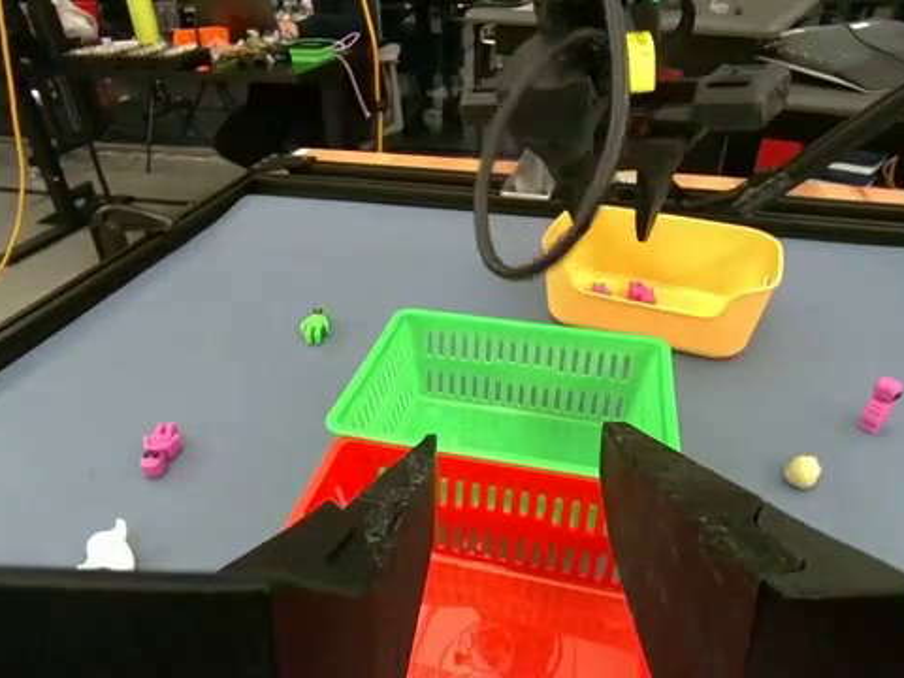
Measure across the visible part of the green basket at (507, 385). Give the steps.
True span ≈ 15.3 cm
Opposite edges: (357, 374), (676, 413)
Apparent span = √((676 − 357)² + (413 − 374)²) = 321 px
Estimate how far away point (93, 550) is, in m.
0.276
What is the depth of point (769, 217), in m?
0.573
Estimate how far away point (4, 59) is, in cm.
187.5
